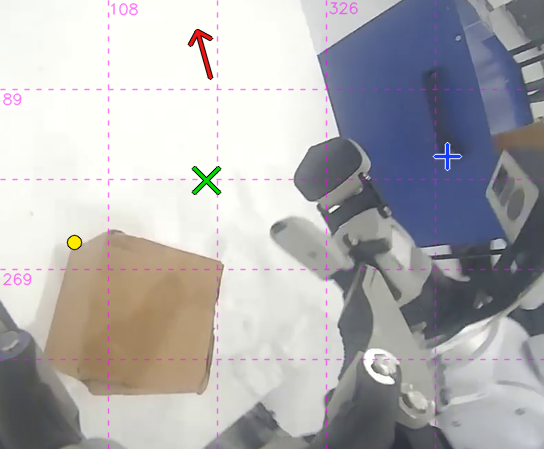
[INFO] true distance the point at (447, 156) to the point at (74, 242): 54.5 centimetres
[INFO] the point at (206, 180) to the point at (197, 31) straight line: 16.5 centimetres
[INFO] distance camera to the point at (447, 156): 56.8 centimetres
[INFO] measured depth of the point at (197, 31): 35.5 centimetres
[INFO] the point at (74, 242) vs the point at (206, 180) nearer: The point at (74, 242)
